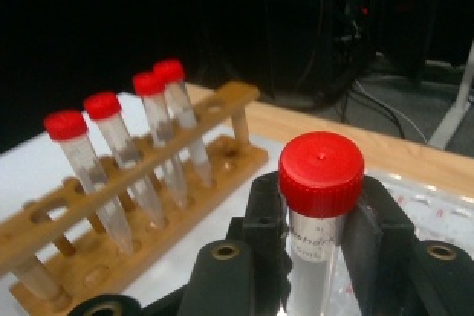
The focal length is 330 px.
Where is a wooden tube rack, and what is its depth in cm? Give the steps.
Position in the image: (89, 270)
Edge pixels: (101, 159), (161, 254)
Size in the image = sqrt((161 - 101)^2 + (254 - 159)^2) = 112 px
True size: about 8.9 cm
Depth = focal length * true size / size in the image = 330 * 8.9 / 112 = 26.2 cm
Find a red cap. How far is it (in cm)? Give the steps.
Position in the image: (320, 159)
Edge pixels: (321, 132), (321, 217)
Size in the image = 217 - 132 = 85 px
True size: about 1.9 cm
Depth = focal length * true size / size in the image = 330 * 1.9 / 85 = 7.4 cm
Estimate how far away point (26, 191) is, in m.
0.360
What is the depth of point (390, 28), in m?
1.741
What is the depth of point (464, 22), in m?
1.754
